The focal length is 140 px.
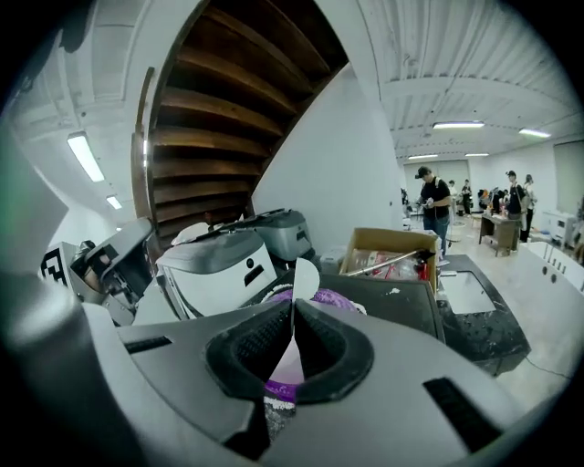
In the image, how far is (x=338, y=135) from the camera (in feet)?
3.818

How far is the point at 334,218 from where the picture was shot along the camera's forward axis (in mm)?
1477

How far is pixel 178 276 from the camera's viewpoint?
505 mm

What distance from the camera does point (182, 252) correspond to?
0.550 metres

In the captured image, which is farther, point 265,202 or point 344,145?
point 265,202

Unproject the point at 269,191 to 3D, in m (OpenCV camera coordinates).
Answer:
(-0.327, -0.540, 1.774)

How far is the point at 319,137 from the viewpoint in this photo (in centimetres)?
124.3

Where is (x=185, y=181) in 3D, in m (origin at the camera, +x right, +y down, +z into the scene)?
(-1.082, -0.514, 1.118)

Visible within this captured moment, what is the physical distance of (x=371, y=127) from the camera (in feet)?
3.360

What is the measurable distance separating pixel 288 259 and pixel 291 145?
1.235 m

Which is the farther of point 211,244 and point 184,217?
point 184,217

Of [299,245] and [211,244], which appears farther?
[299,245]

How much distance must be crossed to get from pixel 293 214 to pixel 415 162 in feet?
19.136

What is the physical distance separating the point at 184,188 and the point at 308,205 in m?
1.347

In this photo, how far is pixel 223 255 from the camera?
0.553 metres

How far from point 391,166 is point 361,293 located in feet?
5.254

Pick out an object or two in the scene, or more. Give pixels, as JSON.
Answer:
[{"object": "white spoon", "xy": [303, 275]}]

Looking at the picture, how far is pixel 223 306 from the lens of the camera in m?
0.531
